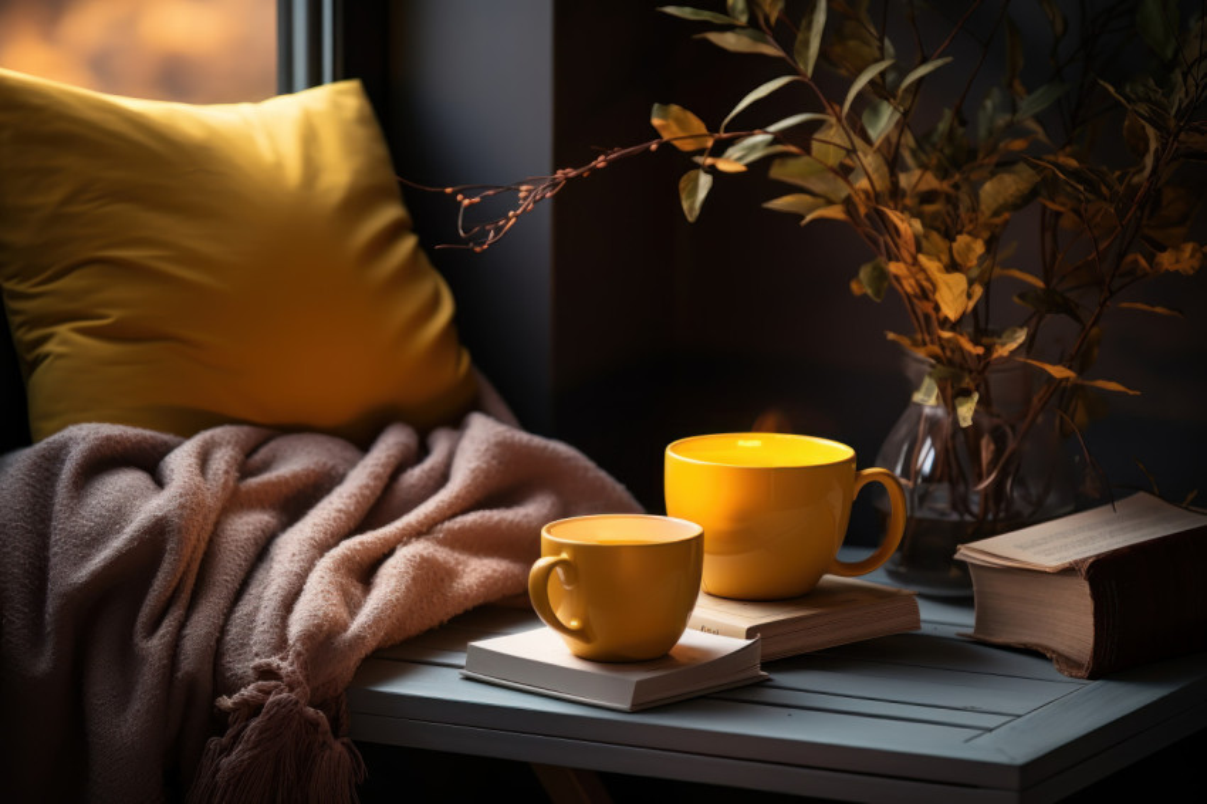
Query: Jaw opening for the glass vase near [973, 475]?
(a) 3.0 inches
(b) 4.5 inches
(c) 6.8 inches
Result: (b)
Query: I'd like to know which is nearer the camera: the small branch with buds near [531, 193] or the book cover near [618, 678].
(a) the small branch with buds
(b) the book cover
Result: (b)
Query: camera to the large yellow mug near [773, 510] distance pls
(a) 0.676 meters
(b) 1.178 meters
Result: (b)
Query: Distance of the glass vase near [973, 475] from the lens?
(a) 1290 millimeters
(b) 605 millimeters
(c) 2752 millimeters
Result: (a)
